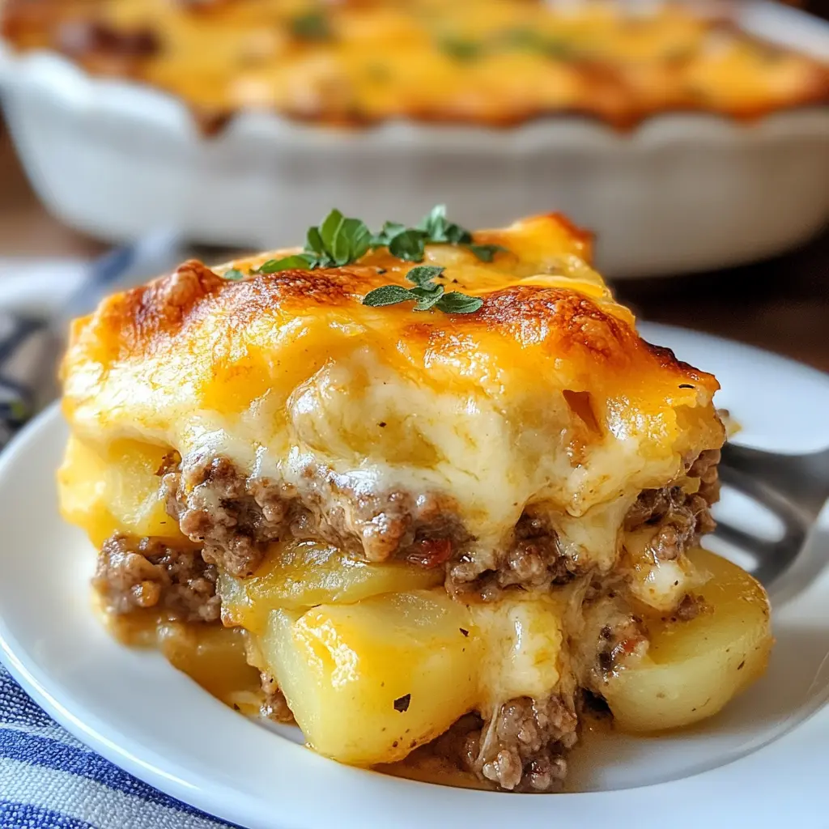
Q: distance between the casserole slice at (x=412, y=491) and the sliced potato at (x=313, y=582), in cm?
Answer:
2.2cm
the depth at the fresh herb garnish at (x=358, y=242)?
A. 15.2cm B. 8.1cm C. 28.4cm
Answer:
C. 28.4cm
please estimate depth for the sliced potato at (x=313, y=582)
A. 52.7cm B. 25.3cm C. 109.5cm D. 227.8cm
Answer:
B. 25.3cm
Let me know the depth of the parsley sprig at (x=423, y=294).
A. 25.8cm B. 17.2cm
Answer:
A. 25.8cm
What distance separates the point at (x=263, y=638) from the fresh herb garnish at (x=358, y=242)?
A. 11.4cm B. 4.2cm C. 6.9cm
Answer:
C. 6.9cm
